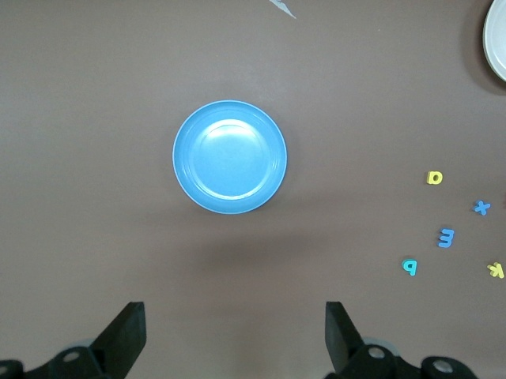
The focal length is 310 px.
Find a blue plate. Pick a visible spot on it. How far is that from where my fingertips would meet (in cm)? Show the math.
Where the fingertips would meet: at (236, 308), depth ≈ 16.4 cm
Blue plate: at (229, 153), depth ≈ 54.8 cm
Forward = object depth - fingertip depth = 54.8 - 16.4 = 38.4 cm
Right of the fingertips ≈ -3.6 cm
Down from the fingertips ≈ -13.3 cm
Distance = sqrt(forward^2 + right^2 + down^2) = sqrt(38.4^2 + (-3.6)^2 + (-13.3)^2) = 40.8 cm
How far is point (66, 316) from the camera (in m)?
0.600
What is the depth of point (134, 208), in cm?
56.6
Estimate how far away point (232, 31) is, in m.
0.516
